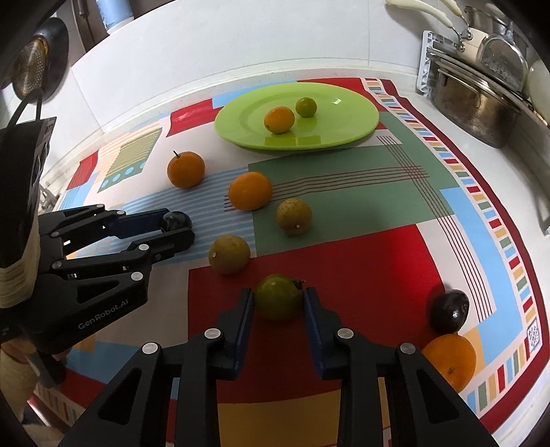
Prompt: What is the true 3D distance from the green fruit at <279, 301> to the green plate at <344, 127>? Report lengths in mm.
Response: 207 mm

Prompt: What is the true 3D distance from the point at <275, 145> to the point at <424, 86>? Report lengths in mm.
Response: 404 mm

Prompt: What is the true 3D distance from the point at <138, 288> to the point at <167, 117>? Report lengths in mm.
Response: 358 mm

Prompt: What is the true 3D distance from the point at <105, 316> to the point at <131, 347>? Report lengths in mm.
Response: 76 mm

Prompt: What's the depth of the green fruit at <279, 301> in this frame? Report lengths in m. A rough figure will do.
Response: 0.11 m

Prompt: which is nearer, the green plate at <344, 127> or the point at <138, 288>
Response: the point at <138, 288>

